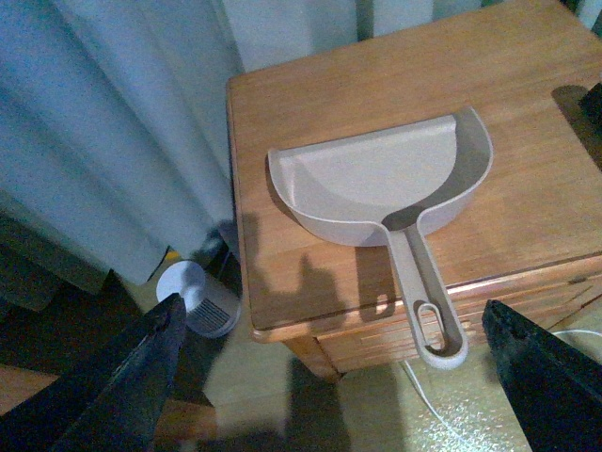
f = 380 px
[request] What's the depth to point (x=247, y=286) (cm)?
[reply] 38.6
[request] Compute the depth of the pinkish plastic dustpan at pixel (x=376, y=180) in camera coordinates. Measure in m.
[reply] 0.416
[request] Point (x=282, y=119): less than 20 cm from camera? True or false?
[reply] False.
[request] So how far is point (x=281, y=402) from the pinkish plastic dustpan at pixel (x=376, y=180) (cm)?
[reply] 50.8
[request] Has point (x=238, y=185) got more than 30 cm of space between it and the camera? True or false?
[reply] True.
